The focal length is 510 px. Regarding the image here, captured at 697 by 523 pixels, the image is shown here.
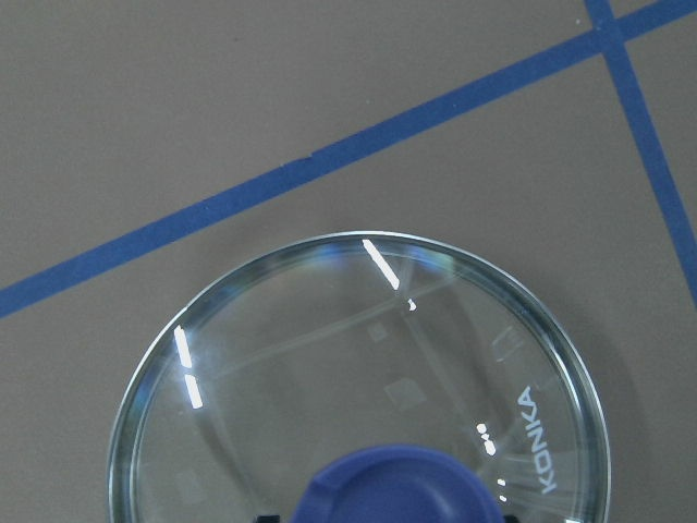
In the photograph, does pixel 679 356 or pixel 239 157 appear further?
pixel 679 356

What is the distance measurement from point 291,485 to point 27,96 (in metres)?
0.185

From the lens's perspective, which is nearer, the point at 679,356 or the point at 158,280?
the point at 158,280

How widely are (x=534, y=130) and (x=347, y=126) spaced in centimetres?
7.7

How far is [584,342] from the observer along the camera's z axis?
0.721 feet

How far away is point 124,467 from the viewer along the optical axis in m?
0.200

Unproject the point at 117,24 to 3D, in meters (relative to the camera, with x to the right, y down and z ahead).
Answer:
(-0.088, -0.091, 0.192)

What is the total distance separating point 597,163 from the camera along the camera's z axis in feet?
0.699

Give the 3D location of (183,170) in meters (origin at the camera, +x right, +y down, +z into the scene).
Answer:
(-0.065, -0.037, 0.200)

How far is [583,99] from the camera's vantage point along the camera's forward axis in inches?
8.28

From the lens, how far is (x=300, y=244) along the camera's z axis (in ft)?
0.663

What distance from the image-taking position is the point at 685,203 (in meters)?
0.218

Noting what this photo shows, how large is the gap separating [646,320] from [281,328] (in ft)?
0.520

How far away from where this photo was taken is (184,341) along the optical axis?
0.664ft

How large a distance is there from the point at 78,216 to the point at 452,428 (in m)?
0.173

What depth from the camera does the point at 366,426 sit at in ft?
0.689

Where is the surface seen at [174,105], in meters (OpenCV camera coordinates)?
(-0.068, -0.062, 0.197)

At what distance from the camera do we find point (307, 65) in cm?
20.0

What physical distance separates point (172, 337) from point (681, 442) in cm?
22.8

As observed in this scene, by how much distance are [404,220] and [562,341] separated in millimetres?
81
